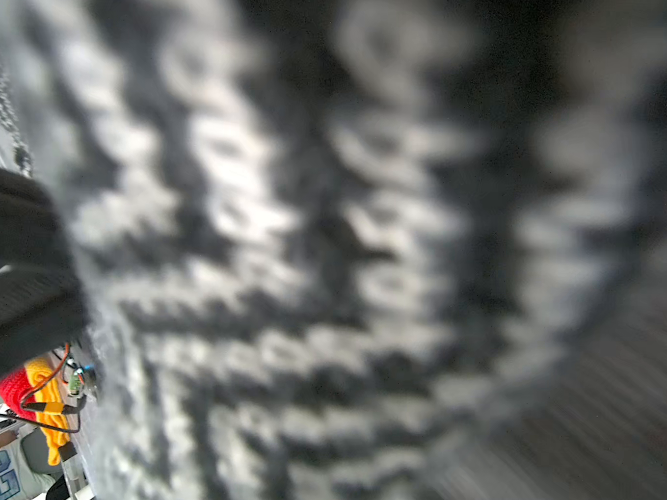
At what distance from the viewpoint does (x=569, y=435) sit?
0.064 m

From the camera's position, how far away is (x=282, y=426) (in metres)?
0.067

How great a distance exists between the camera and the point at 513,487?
0.073m

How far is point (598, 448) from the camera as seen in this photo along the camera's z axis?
2.41 inches

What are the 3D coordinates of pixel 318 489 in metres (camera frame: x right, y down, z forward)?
(-0.004, 0.047, 0.069)

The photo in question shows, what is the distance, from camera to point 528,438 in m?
0.068

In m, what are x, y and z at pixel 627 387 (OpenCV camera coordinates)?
(0.045, 0.020, 0.057)

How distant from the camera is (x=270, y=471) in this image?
0.066 metres

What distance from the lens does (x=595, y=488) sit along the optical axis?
0.063m

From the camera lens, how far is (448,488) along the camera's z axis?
8.3cm
